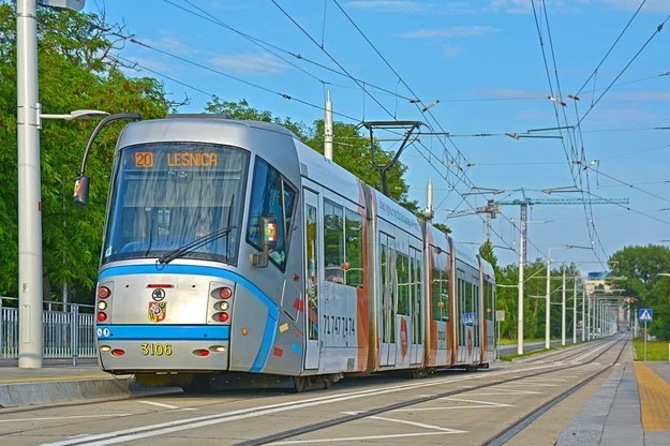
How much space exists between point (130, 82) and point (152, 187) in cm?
2591

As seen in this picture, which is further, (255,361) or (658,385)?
(658,385)

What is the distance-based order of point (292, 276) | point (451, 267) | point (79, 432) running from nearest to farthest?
point (79, 432), point (292, 276), point (451, 267)

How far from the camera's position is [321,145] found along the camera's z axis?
231ft

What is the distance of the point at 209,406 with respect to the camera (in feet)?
48.0

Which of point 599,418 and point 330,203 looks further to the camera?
point 330,203

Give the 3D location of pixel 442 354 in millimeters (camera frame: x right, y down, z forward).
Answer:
(2510, 3074, 29859)

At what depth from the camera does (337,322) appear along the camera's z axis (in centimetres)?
1939

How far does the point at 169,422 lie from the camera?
12016 mm

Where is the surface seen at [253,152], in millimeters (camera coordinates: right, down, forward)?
(-1039, -895, 16266)

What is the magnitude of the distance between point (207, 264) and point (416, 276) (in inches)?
460

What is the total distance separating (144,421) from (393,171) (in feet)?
210

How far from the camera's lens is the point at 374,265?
72.5 feet

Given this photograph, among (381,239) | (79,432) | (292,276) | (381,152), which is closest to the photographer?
(79,432)

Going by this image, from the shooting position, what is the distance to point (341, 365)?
19.7 metres

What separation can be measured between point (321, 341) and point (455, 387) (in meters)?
4.88

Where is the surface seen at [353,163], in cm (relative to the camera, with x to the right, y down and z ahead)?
(98, -320, 6869)

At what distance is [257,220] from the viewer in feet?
52.5

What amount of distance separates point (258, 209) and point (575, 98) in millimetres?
24734

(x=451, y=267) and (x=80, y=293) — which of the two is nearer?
(x=451, y=267)

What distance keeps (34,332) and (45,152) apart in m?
16.4

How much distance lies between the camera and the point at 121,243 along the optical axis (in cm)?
1579

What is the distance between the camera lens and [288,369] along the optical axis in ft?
55.4
